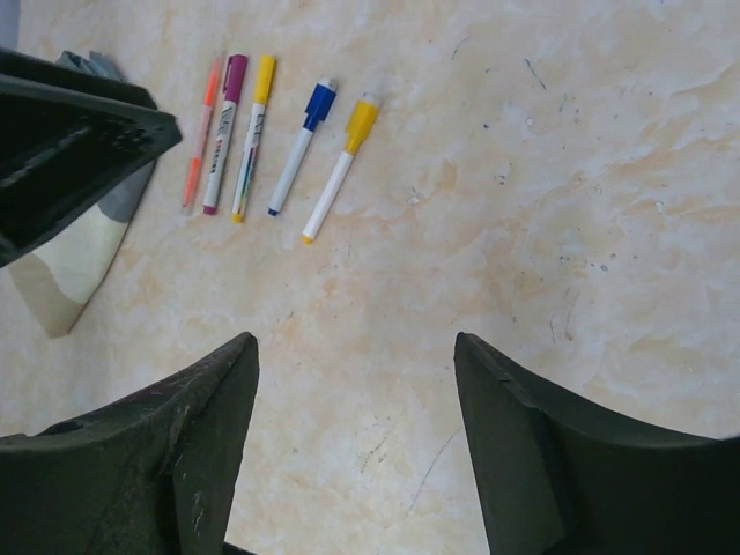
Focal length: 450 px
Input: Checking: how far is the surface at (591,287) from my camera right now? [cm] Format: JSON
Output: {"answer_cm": 23.8}
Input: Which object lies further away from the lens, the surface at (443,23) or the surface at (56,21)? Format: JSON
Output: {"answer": "surface at (56,21)"}
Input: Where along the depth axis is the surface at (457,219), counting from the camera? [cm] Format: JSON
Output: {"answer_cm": 28.1}
